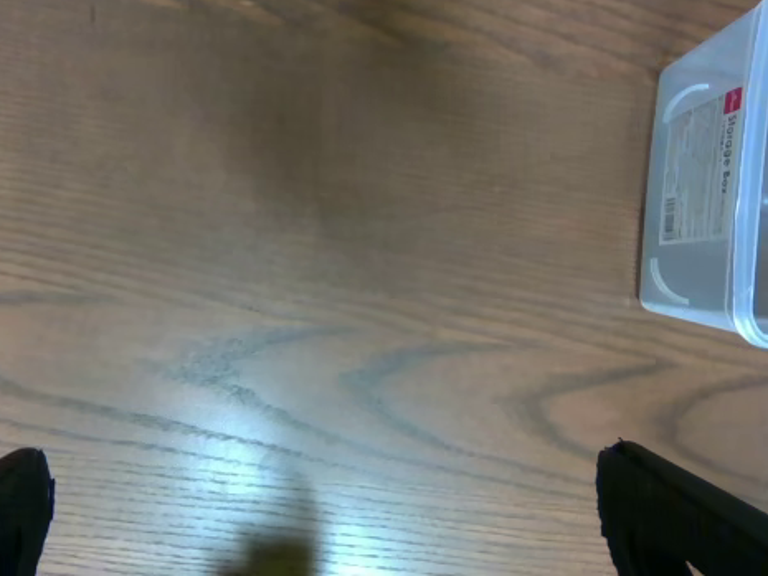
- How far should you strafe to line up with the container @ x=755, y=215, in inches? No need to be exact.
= 8 to the right
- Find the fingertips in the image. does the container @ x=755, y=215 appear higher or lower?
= higher
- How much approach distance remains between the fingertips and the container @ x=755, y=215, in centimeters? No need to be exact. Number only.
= 17
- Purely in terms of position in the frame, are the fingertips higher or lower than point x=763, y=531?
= higher
